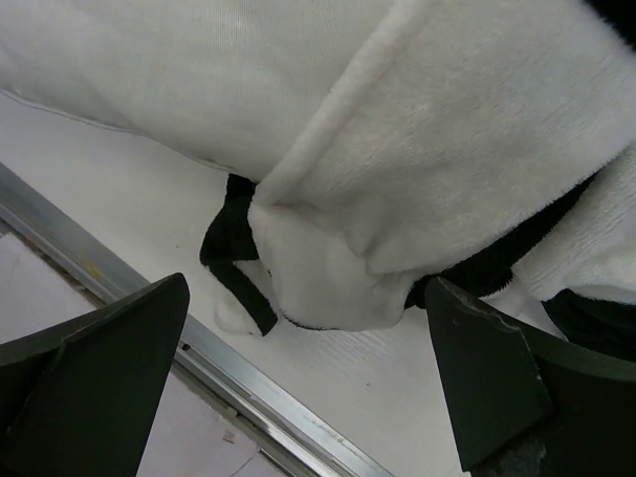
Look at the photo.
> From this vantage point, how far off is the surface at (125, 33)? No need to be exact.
The camera is 5 in from the surface at (125, 33).
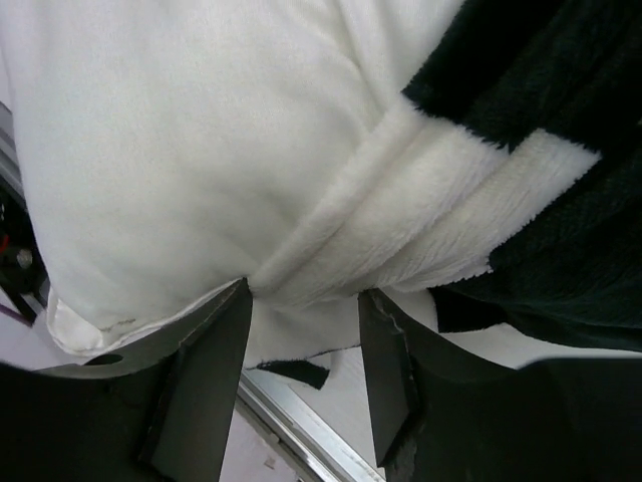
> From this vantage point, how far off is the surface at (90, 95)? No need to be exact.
The camera is 5 in from the surface at (90, 95).
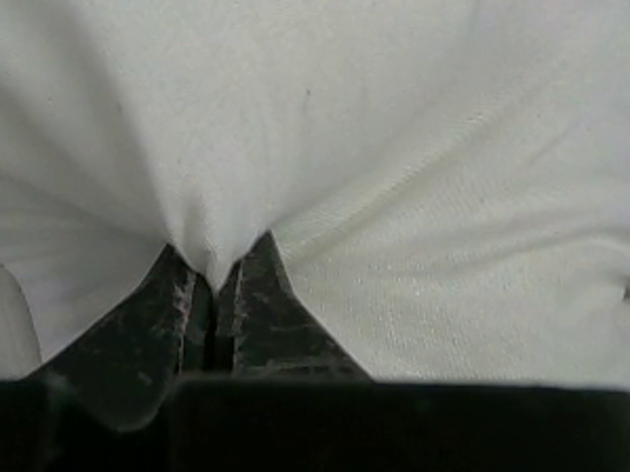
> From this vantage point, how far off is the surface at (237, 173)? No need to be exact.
The camera is 5 in from the surface at (237, 173).
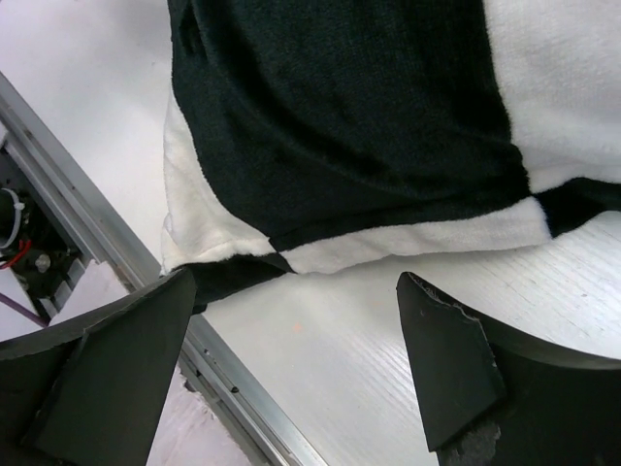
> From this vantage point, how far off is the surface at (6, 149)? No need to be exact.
The camera is 19 in from the surface at (6, 149).
